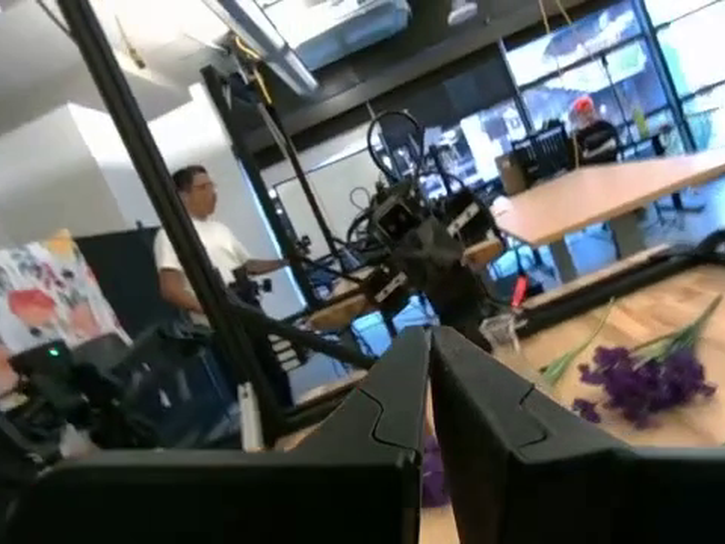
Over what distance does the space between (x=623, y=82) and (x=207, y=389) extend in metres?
4.24

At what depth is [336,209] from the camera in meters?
3.97

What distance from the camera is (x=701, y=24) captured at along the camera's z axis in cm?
398.5

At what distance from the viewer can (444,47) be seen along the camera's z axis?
14.627 ft

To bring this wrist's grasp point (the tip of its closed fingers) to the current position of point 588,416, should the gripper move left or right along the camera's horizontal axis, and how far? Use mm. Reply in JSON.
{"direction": "right", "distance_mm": 207}

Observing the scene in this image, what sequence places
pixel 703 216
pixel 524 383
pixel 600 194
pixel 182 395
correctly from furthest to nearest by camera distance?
pixel 703 216 → pixel 182 395 → pixel 600 194 → pixel 524 383

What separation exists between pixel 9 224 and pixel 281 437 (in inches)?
139.08

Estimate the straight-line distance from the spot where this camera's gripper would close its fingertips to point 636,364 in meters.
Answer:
0.42

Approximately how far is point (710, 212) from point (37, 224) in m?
4.79

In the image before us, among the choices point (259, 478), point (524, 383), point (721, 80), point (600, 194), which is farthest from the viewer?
point (721, 80)

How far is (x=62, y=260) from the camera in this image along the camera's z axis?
9.451ft

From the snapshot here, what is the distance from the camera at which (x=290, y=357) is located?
6.621 feet

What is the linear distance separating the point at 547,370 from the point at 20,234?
12.602 ft

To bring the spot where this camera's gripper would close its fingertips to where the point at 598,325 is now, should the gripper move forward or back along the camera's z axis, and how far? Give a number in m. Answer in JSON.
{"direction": "forward", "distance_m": 0.572}

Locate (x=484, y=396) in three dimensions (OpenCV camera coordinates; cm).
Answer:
(1.8, 1.8, 7.2)

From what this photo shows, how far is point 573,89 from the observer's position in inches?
169.27

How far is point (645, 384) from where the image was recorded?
433 millimetres

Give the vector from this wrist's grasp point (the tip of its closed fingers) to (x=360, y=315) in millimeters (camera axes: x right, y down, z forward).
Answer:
(-22, 138, 1691)

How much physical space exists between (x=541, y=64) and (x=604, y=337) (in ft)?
14.34

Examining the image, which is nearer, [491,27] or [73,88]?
[73,88]

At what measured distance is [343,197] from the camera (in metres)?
3.97

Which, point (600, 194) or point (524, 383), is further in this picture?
point (600, 194)

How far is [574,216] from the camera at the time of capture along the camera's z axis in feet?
5.19

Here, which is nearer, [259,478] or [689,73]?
[259,478]

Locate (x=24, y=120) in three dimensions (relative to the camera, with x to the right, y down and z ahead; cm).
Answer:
(-232.5, -104.9, 348.5)

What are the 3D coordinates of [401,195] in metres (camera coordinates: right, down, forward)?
(0.050, -0.097, 0.624)

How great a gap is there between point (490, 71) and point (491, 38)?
0.951 feet
